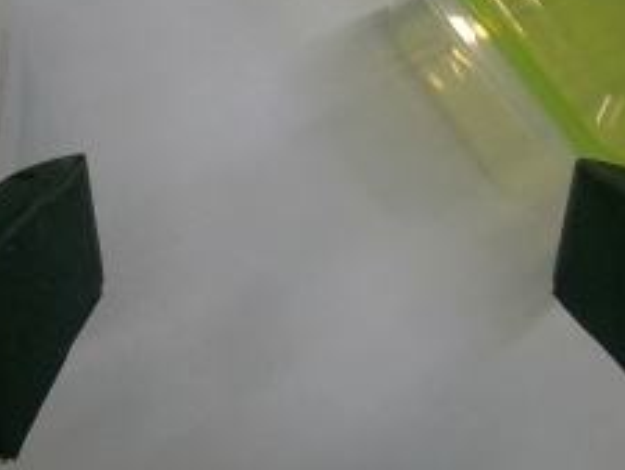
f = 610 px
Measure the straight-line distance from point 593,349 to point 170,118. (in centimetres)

~14.7 cm

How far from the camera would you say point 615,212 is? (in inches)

~3.7 in

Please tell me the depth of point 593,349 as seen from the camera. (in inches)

~7.5 in

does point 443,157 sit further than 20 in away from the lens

no

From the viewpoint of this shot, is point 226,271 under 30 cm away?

yes

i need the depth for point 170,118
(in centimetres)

~17.6 cm

